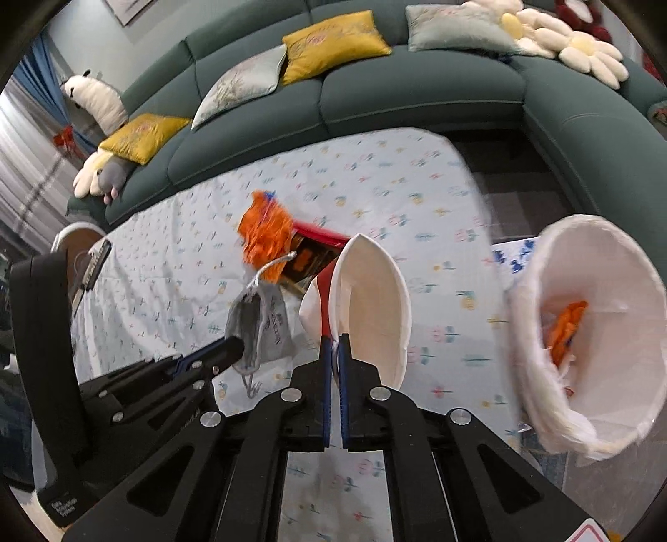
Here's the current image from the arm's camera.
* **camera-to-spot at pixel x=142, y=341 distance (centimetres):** 33.1
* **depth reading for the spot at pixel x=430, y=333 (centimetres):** 21.7
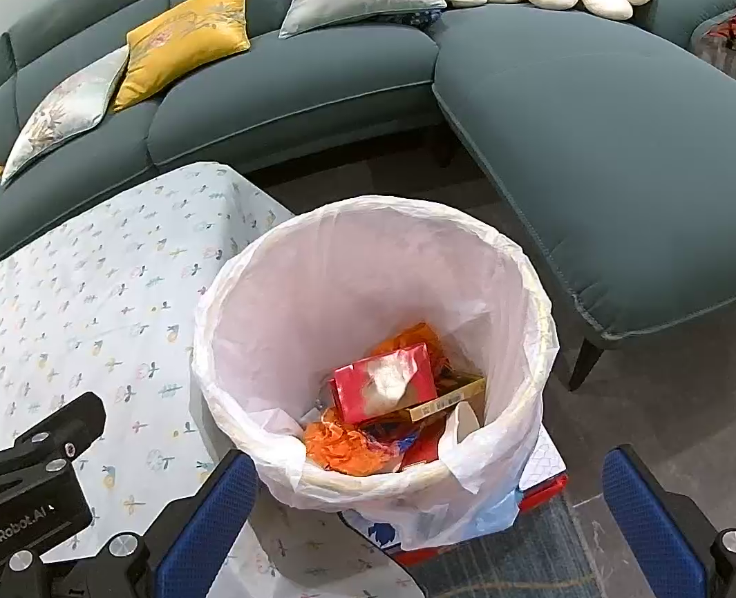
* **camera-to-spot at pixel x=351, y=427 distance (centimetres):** 38.1
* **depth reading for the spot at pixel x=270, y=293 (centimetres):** 37.4
